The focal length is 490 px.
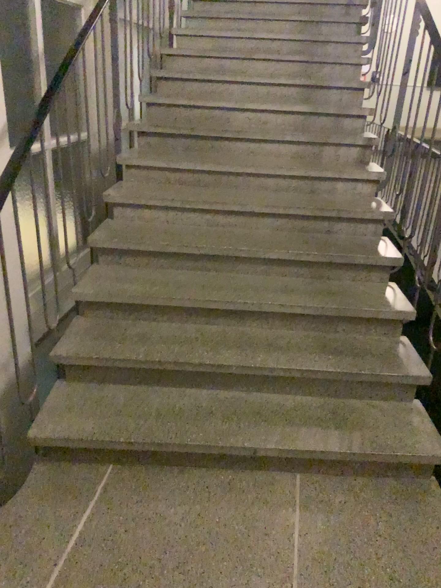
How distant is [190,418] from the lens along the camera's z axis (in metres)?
1.98

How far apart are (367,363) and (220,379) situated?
66 cm

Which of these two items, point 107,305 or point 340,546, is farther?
point 107,305

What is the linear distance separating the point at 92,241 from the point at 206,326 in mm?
827

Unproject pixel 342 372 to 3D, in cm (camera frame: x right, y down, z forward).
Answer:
(53, 37, 213)

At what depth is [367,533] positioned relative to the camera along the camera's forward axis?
1.68m

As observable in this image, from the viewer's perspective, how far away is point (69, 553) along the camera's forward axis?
1.54 metres

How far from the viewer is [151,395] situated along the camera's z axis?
2.10 meters

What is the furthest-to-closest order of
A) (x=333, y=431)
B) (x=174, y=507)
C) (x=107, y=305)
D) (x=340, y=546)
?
(x=107, y=305) > (x=333, y=431) > (x=174, y=507) > (x=340, y=546)

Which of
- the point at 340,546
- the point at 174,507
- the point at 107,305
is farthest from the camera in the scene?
the point at 107,305

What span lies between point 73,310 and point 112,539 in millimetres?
1132

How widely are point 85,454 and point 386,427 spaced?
121 centimetres

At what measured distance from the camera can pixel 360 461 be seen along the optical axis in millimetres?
1916

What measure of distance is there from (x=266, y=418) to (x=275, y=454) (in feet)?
0.49

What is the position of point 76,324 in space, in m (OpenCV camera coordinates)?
(-0.68, 0.17, 2.30)

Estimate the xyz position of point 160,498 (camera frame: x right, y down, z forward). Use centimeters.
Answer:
(-21, 77, 178)

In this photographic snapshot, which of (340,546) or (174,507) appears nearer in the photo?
(340,546)

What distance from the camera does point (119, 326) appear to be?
7.42ft

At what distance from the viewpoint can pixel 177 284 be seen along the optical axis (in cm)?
237

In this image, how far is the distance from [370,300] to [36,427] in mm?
1577

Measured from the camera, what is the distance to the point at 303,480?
6.17ft

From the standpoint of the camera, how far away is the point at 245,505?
1.76 meters

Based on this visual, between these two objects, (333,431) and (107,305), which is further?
(107,305)
